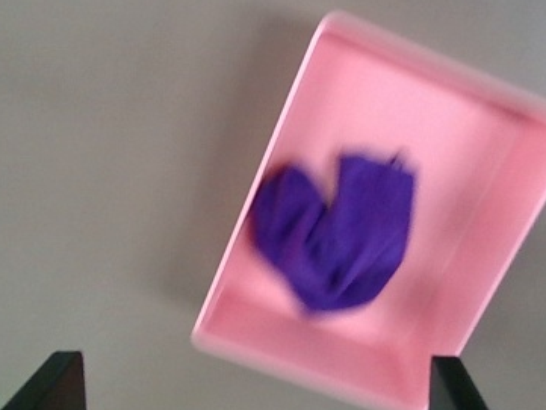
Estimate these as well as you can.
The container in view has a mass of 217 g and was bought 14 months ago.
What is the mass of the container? The container has a mass of 217 g.
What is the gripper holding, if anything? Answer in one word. Nothing
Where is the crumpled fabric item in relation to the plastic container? Inside the container
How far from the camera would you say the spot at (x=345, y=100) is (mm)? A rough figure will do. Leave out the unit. 574
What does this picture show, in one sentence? A slightly blurry view from above shows a crumpled purple cloth in a pink bin on a plain grey surface, with two dark gripper fingertips at the bottom edge.
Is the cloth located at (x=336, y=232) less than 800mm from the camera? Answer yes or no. Yes
